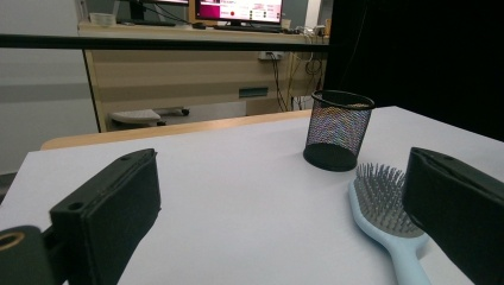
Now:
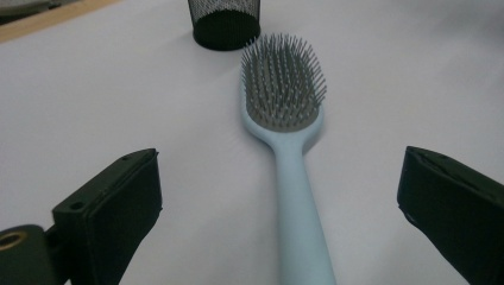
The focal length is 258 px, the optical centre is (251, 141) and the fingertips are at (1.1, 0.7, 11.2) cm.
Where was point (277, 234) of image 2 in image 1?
out of view
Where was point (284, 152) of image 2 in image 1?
[400, 251]
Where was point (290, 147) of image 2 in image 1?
[405, 249]
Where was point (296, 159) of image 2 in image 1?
[412, 259]
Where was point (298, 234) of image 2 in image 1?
out of view
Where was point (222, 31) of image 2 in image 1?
[330, 156]
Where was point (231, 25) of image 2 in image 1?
[335, 154]
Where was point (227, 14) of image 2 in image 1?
[332, 147]
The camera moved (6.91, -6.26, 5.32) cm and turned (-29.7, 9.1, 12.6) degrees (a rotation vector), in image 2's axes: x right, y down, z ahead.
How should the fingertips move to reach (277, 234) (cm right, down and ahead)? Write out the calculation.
Match in image 1: out of view, so can't triangulate
Depth by eye ≈ 17.0 cm
Right of the camera = (x - centre x) × depth / focal length = (277 - 251) × 17.0 / 258 = 1.7 cm
Down from the camera = (y - centre y) × depth / focal length = (234 - 141) × 17.0 / 258 = 6.1 cm
From the fingertips = (right, down, depth) - fingertips = (1.7, 6.1, 17.0) - (1.1, 0.7, 11.2) = (0.6, 5.4, 5.8) cm
Between the fingers? no
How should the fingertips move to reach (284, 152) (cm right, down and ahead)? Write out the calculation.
Match in image 1: (400, 251)
Lens distortion: small
Corrected for the turn = (400, 251) rotated by (29.7, -9.1, -12.6) degrees = (348, 83)
Disparity in y = 83 - 152 = -69 px
Pixels from centre = 83 - 141 = -58 px
Depth = (focal length × move down - pixels from centre × move ahead) / disparity = (258 × (-6.26) - (-58) × 5.32) / (-69) = (-1615.08 - (-308.56)) / (-69) = -1306.52 / (-69) = 18.9 cm
Right of the camera = (x - centre x) × depth / focal length = (284 - 251) × 18.9 / 258 = 2.4 cm
Down from the camera = (y - centre y) × depth / focal length = (152 - 141) × 18.9 / 258 = 0.8 cm
From the fingertips = (right, down, depth) - fingertips = (2.4, 0.8, 18.9) - (1.1, 0.7, 11.2) = (1.3, 0.1, 7.7) cm
Between the fingers? no
